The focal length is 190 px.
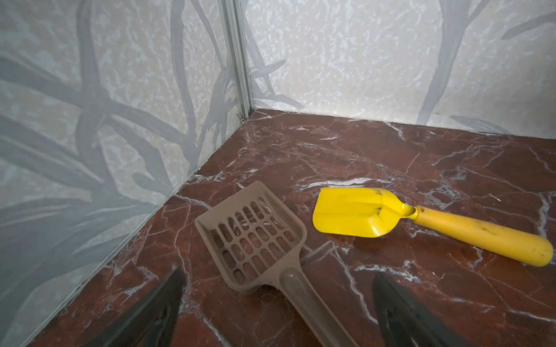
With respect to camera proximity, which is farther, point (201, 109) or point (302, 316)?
point (201, 109)

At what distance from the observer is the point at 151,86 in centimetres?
29.0

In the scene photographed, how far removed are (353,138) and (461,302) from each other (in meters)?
0.244

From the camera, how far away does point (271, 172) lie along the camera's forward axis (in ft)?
0.981

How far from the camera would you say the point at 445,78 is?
34.2cm

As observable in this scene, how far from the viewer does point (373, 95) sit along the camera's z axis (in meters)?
0.399

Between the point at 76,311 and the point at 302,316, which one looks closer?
the point at 302,316

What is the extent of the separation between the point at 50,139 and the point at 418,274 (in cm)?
38.8

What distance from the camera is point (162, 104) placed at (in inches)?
12.28

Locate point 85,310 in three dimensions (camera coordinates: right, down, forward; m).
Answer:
(-0.177, 0.119, 0.180)

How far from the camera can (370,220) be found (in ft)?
0.646

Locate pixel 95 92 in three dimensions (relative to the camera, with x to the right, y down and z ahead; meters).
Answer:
(-0.215, -0.089, 0.231)

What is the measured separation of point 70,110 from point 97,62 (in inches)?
2.40

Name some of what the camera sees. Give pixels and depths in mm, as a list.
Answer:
- yellow scoop (355,213): 207 mm
- brown slotted scoop (252,237): 219 mm

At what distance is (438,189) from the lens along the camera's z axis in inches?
9.85

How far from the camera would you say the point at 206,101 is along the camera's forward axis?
1.308 feet

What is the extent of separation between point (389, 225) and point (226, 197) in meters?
0.197
